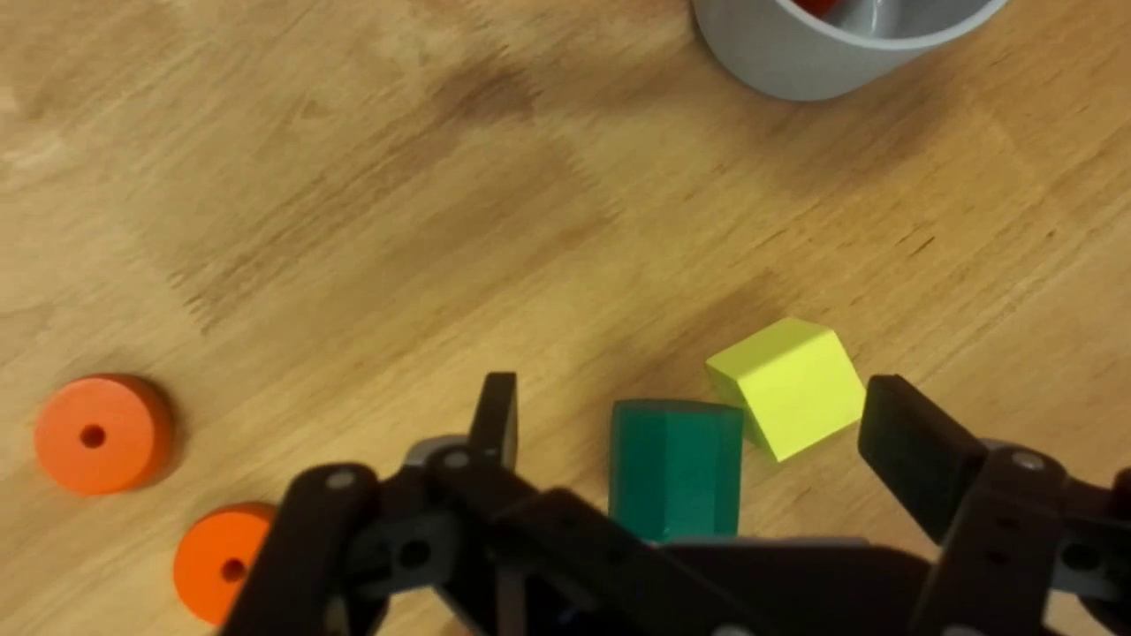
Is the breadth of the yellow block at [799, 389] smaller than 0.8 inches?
No.
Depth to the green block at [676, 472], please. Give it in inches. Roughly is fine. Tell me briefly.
The green block at [676, 472] sits about 7 inches away.
